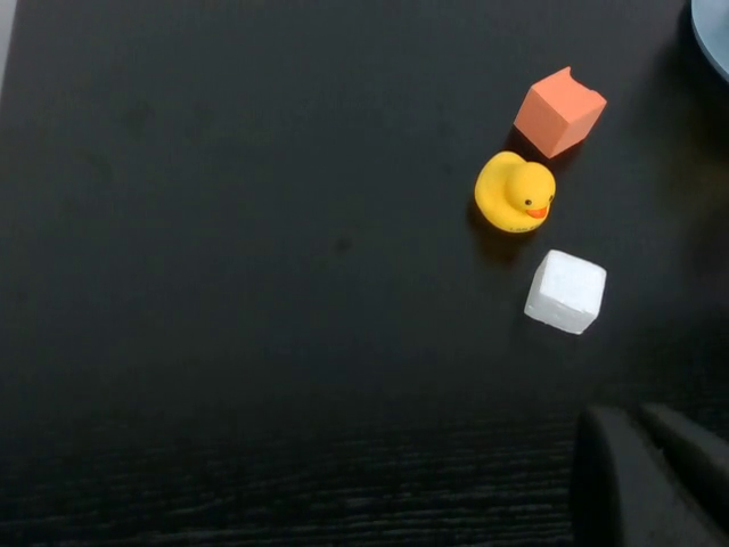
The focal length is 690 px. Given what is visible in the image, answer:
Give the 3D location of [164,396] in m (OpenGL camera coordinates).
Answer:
(-0.109, -0.063, -0.376)

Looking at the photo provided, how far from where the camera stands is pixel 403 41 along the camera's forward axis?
0.547 meters

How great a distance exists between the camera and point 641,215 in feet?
1.597

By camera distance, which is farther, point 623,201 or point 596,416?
point 623,201

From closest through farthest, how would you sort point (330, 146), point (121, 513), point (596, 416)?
point (596, 416)
point (121, 513)
point (330, 146)

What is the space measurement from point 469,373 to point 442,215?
4.48 inches

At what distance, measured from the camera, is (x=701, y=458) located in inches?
3.77

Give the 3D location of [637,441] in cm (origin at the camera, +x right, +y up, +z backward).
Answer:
(3.8, -2.3, -9.9)

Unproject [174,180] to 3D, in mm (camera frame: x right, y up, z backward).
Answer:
(-124, 65, -450)

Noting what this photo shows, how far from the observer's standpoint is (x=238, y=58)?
51.3 centimetres

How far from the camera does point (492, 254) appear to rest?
1.487ft

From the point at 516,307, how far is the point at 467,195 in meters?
0.089

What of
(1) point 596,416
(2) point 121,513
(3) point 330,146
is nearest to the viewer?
(1) point 596,416

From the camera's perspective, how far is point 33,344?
1.251 feet

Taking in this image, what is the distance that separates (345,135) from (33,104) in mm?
209

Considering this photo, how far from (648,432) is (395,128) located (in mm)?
418

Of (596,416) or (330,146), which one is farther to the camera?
(330,146)

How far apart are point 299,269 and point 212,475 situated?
5.26 inches

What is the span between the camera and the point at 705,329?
444mm

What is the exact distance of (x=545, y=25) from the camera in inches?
22.79

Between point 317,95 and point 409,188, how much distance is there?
0.103 metres

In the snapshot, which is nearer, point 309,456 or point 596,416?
point 596,416

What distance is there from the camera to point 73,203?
1.414 ft
